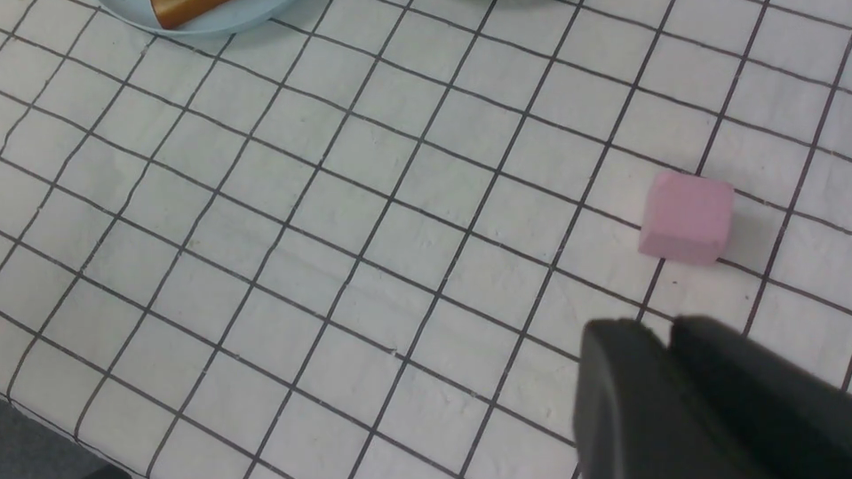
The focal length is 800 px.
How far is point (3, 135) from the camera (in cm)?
52.0
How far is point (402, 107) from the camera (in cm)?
48.2
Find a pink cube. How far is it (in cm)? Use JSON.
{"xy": [685, 234], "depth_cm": 39.0}
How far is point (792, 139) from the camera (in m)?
0.437
